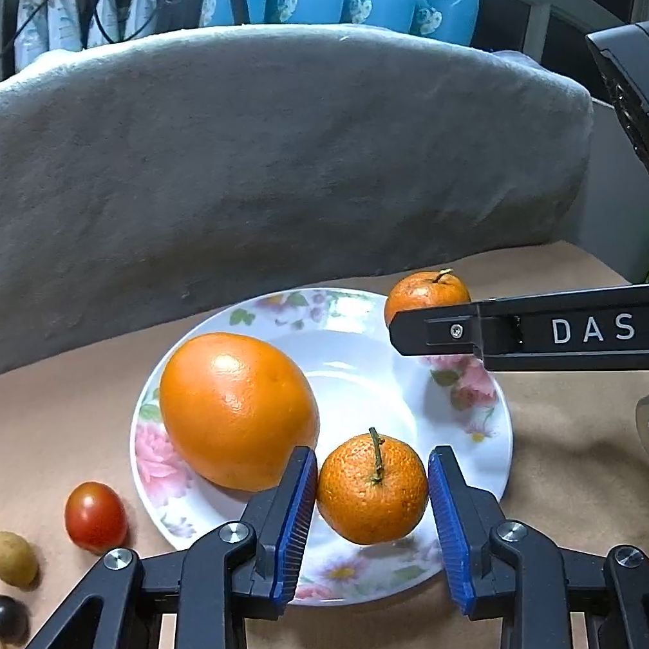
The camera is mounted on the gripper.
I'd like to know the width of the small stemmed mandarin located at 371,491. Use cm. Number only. 3.5
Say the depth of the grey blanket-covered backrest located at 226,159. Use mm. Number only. 198
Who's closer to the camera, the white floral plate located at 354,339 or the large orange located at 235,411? large orange
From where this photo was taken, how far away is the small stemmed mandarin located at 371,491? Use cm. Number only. 10.8
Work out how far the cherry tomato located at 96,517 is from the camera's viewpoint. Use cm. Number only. 12.7
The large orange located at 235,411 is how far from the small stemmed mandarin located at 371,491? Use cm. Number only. 6.0
